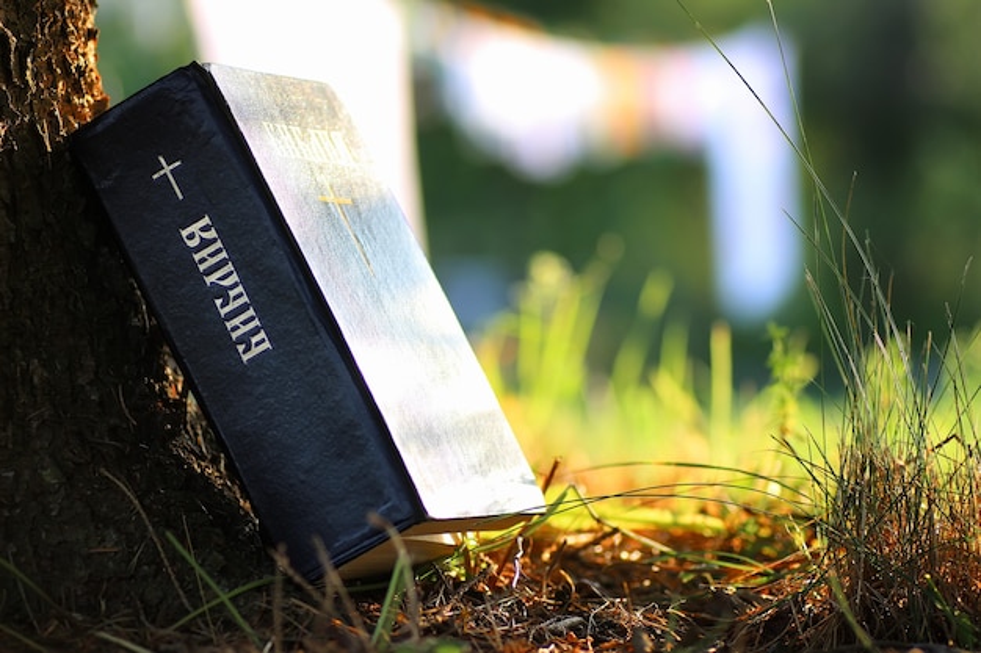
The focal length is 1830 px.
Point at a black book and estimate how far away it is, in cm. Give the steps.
Position in the image: (303, 318)
Edge pixels: (157, 83), (444, 548)
Span in pixels = √((444 − 157)² + (548 − 83)²) = 546 px
True span ≈ 24.7 cm
Depth = focal length × true span ÷ span in pixels = 1830 × 24.7 ÷ 546 = 82.8 cm
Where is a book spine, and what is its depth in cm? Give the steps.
Position in the image: (243, 320)
Edge pixels: (135, 99), (361, 550)
Span in pixels = √((361 − 135)² + (550 − 99)²) = 504 px
True span ≈ 22.7 cm
Depth = focal length × true span ÷ span in pixels = 1830 × 22.7 ÷ 504 = 82.4 cm
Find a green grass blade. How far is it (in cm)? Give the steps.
Position in the image: (215, 589)
Edge pixels: (168, 531), (259, 644)
Span in pixels = √((259 − 168)² + (644 − 531)²) = 145 px
True span ≈ 6.0 cm
Depth = focal length × true span ÷ span in pixels = 1830 × 6.0 ÷ 145 = 75.7 cm
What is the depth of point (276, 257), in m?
0.81
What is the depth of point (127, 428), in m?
0.85
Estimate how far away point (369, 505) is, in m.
0.79
